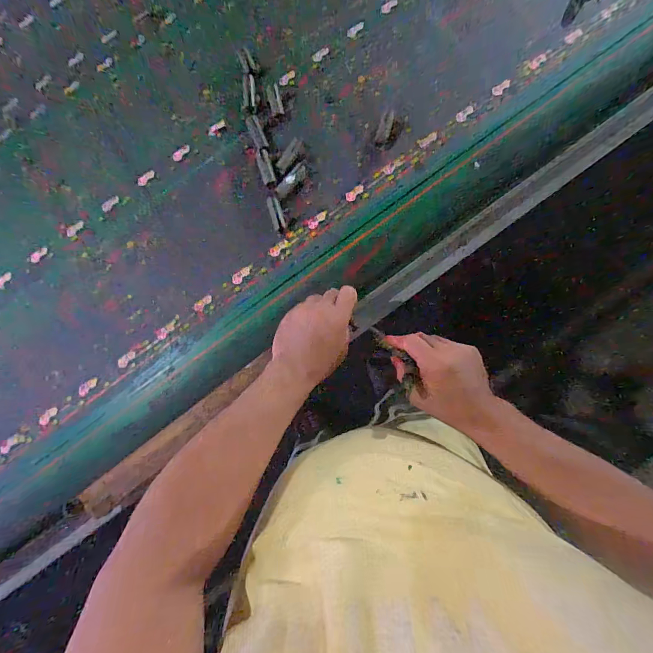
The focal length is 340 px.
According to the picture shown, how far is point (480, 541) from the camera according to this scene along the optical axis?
25.3 centimetres

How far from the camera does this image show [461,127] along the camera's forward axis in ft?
1.82

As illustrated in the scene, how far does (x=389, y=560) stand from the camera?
0.25m

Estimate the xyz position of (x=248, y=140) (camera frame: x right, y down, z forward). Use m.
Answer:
(-0.132, -0.315, 0.575)

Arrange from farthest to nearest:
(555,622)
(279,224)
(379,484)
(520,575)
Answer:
(279,224) → (379,484) → (520,575) → (555,622)

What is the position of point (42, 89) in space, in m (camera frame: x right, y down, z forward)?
(-0.408, -0.341, 0.490)

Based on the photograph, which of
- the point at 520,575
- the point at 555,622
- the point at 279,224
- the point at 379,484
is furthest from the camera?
the point at 279,224

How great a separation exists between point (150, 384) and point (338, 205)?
16.35 inches

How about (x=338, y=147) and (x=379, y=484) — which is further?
(x=338, y=147)

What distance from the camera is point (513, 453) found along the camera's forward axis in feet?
1.27

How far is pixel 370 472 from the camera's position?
336 mm

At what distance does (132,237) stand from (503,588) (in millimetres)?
644

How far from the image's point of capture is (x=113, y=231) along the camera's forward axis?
571 mm

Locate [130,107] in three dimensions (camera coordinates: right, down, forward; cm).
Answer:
(-32.7, -36.5, 56.7)

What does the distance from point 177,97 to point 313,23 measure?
0.897ft

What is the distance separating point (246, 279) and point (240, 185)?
16.0 centimetres

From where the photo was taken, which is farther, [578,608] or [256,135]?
[256,135]

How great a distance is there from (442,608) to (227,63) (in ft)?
2.53

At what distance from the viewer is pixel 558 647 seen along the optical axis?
0.19 m

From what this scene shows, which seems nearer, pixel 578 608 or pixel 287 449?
pixel 578 608

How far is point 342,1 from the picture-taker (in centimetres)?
60.5

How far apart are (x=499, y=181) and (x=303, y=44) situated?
41.4 cm

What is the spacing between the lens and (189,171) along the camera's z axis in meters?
0.59
